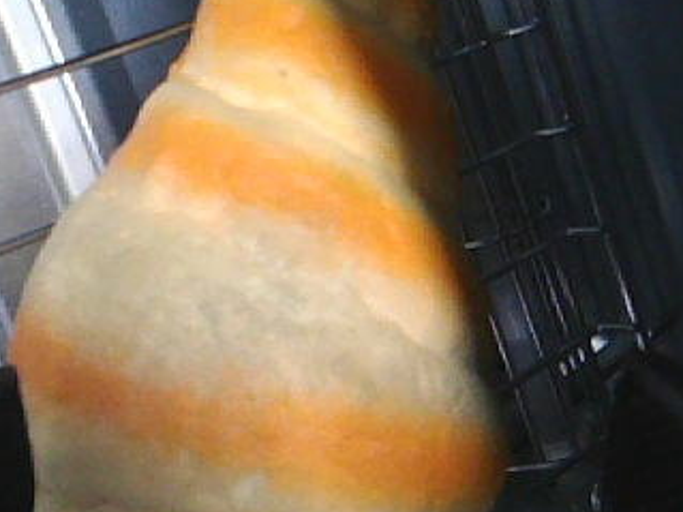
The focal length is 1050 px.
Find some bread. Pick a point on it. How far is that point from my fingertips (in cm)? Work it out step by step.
Where the fingertips would meet: pixel (340, 438), depth: about 11.7 cm
Bread: pixel (251, 324), depth: about 14.3 cm
Forward = object depth - fingertip depth = 14.3 - 11.7 = 2.6 cm
Right of the fingertips: about -1.2 cm
Down from the fingertips: about -0.8 cm
Distance = sqrt(forward^2 + right^2 + down^2) = sqrt(2.6^2 + (-1.2)^2 + (-0.8)^2) = 3.0 cm
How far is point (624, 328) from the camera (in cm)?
31.8
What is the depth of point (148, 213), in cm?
15.2
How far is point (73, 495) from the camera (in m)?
0.142
